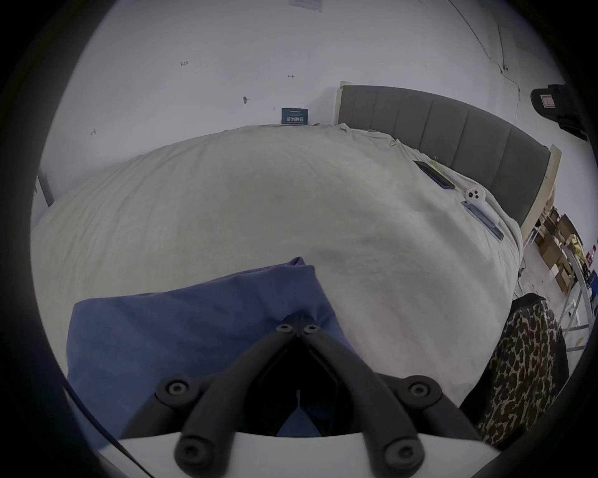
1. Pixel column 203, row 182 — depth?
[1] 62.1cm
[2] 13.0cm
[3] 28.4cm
[3] 28.4cm
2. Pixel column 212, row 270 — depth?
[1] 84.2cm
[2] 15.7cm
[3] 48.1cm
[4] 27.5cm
[2] 15.7cm
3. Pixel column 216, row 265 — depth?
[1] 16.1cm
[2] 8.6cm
[1] 16.1cm
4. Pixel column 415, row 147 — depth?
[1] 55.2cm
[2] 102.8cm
[1] 55.2cm
